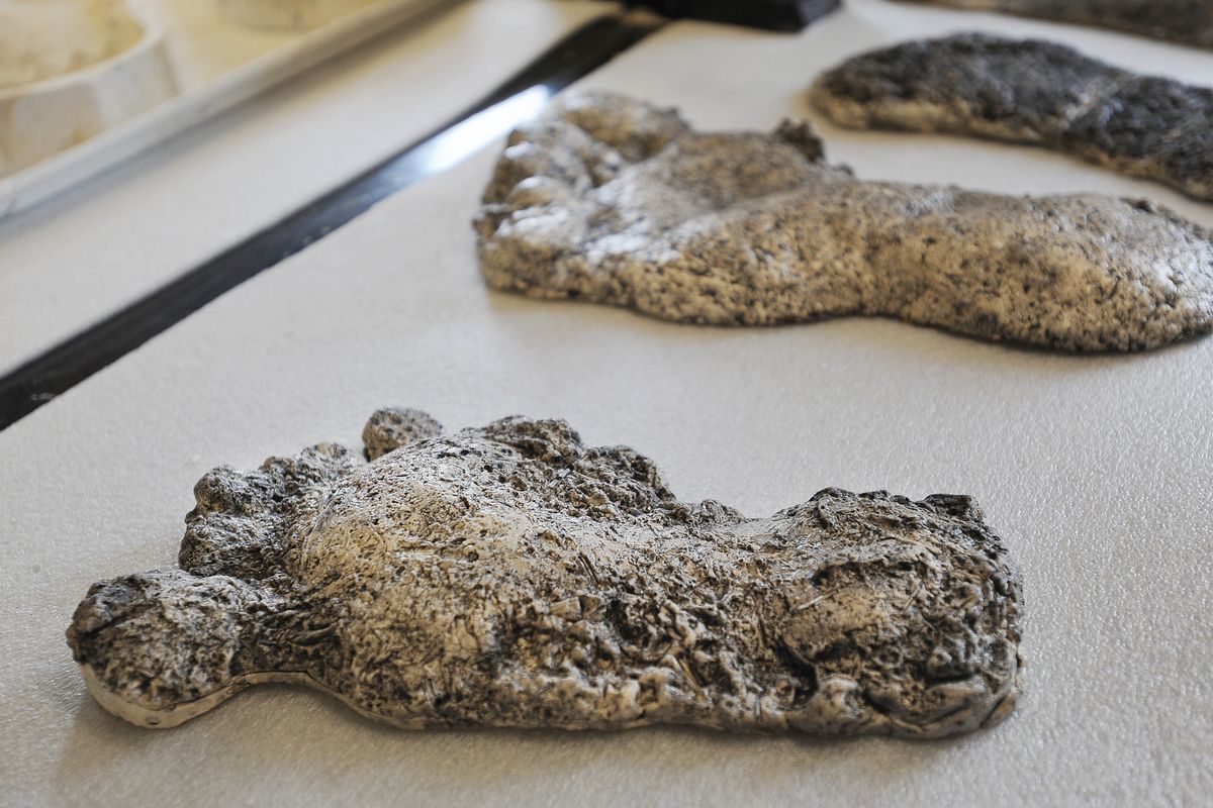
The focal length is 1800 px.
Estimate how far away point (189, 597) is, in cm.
49.0
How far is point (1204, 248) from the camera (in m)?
0.632
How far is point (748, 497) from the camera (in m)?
0.564
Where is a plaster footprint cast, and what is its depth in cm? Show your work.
Position in the image: (556, 600)
Edge pixels: (97, 585), (1014, 614)
Span in pixels = sqrt((1014 - 97)^2 + (614 - 585)^2) = 917 px
Actual span ≈ 25.0 cm
Depth = focal length * actual span / span in pixels = 1800 * 25.0 / 917 = 49.1 cm
